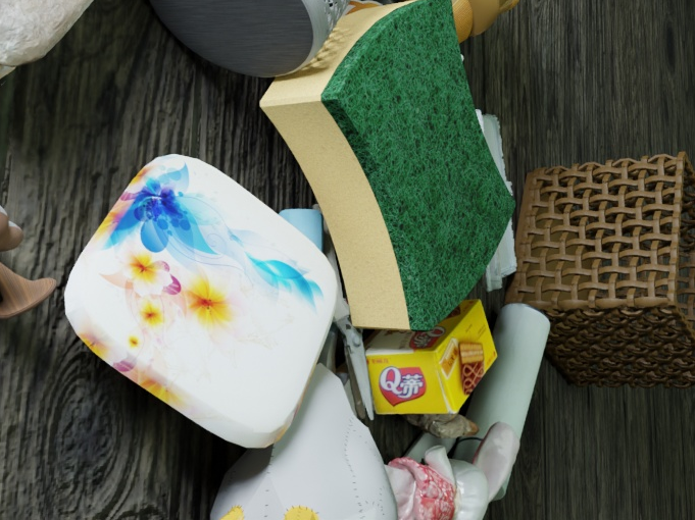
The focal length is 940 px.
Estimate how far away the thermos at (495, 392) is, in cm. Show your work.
Opposite edges: (520, 303), (469, 460)
Physical size parallel to the image plane ≈ 18.8 cm
Size in pixels = √((520 - 469)² + (460 - 303)²) = 165 px
Depth = focal length × physical size / size in pixels = 940 × 18.8 / 165 = 107.1 cm
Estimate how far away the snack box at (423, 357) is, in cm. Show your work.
Opposite edges: (365, 354), (497, 354)
Physical size parallel to the image plane ≈ 12.0 cm
Size in pixels = 497 - 365 = 132 px
Depth = focal length × physical size / size in pixels = 940 × 12.0 / 132 = 85.5 cm
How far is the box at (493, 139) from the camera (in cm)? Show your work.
Opposite edges: (492, 114), (501, 286)
Physical size parallel to the image plane ≈ 20.5 cm
Size in pixels = √((501 - 492)² + (286 - 114)²) = 172 px
Depth = focal length × physical size / size in pixels = 940 × 20.5 / 172 = 112.0 cm
